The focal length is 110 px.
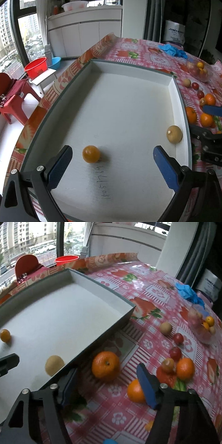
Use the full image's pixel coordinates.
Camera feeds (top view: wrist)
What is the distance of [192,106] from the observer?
0.659 feet

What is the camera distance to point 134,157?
13.3 cm

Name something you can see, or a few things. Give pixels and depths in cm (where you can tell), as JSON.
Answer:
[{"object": "white tray", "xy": [128, 68], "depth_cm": 23.8}, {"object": "small yellow-orange fruit", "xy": [91, 154], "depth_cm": 11.7}, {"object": "tan round fruit", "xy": [174, 134], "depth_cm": 13.4}, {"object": "red basin", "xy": [36, 67], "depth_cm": 95.1}, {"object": "red stool", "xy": [15, 105]}]

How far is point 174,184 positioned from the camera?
5.3 cm

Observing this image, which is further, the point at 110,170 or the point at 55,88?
the point at 55,88

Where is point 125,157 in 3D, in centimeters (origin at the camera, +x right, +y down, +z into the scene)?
(2.0, 6.3, 13.4)

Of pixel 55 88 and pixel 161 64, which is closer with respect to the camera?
pixel 55 88

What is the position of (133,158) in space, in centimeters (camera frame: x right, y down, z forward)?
(3.1, 6.5, 13.2)

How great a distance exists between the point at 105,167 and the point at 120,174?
0.070 feet

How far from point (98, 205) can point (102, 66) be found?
0.910 ft

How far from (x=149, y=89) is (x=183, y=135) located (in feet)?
0.427

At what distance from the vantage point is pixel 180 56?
1.360ft

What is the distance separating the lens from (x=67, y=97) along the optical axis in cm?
18.5

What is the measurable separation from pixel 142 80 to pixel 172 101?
0.089 meters

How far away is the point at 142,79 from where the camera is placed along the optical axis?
0.247 metres

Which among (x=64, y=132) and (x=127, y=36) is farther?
(x=127, y=36)

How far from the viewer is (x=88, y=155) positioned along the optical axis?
0.380 ft

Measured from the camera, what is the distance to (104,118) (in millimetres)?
174
